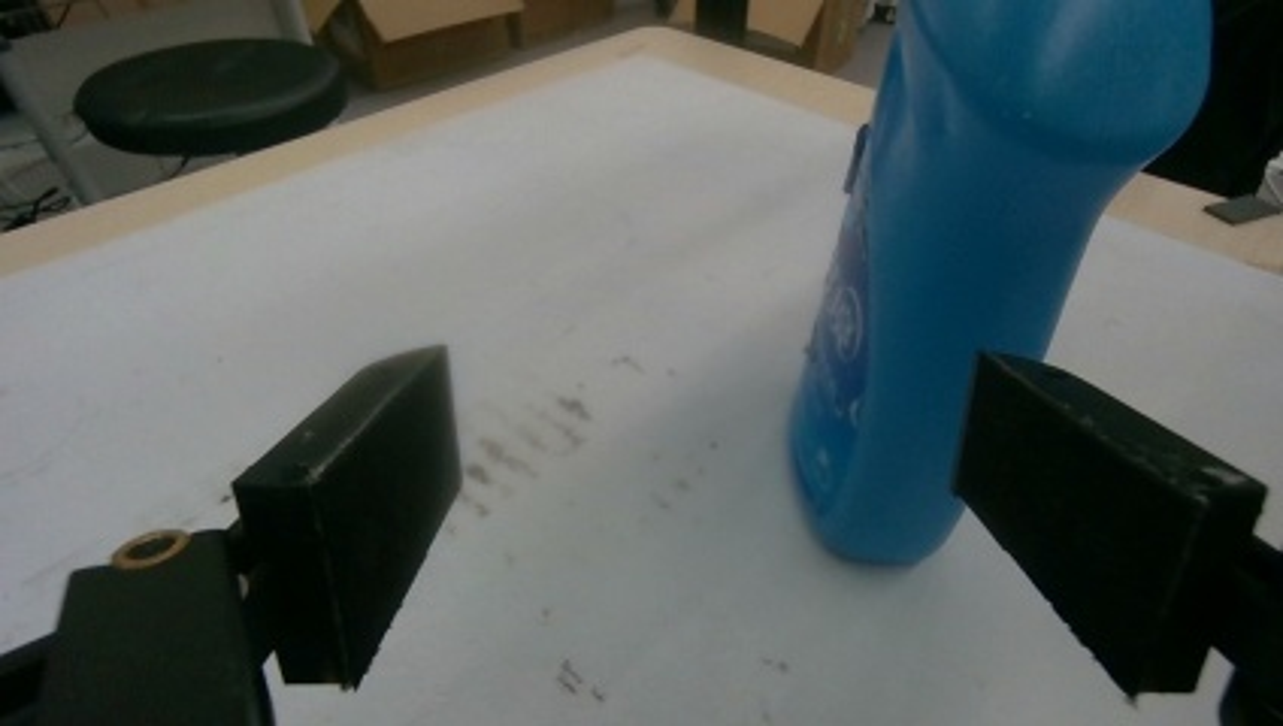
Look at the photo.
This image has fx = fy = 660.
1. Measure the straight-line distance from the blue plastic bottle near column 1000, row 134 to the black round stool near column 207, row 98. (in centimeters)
105
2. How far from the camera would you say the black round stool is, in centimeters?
87
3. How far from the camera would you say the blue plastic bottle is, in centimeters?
12
